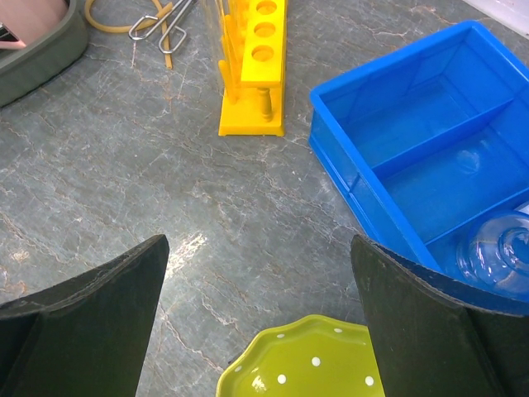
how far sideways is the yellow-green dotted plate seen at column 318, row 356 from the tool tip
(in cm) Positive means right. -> +5.3
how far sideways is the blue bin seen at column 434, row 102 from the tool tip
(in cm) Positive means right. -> +21.3
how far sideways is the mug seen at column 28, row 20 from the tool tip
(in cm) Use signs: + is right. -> -27.3
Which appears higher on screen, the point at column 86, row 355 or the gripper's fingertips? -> the gripper's fingertips
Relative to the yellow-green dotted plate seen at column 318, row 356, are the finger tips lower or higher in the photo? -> higher
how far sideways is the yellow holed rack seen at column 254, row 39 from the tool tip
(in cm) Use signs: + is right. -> -0.5
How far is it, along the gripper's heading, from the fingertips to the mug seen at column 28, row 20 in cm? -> 32.7
